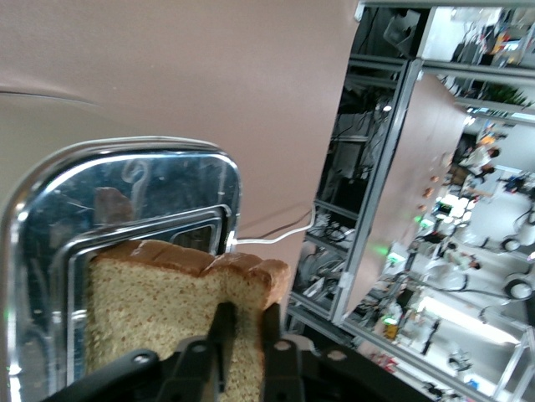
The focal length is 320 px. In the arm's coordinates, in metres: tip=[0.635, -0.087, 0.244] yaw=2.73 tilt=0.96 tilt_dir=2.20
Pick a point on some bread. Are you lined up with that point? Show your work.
Bread: at (168, 314)
Going straight down, the gripper lands at: (49, 185)
Error right in the image ≈ -0.026 m, after correcting for the viewing angle (in raw pixels, the point is right of the landing spot)
Error up in the image ≈ 0.007 m, after correcting for the viewing angle (in raw pixels, the point is below the landing spot)
Image right, in the arm's axes = (cos(yaw), sin(yaw)) = (cos(2.73), sin(2.73)) = (-0.916, 0.400)
Image up, in the arm's axes = (-sin(yaw), cos(yaw)) = (-0.400, -0.916)
Move = error right × image right + error up × image up = -0.026 × (-0.916, 0.400) + 0.007 × (-0.400, -0.916) = (0.021, -0.017) m
Goal = tip + move = (0.635, -0.087) + (0.021, -0.017) = (0.656, -0.104) m
Distance to move = √(0.021² + (-0.017)²) = 0.027 m
Lined up (within 0.02 m)? 0.027 ≥ 0.02, so no
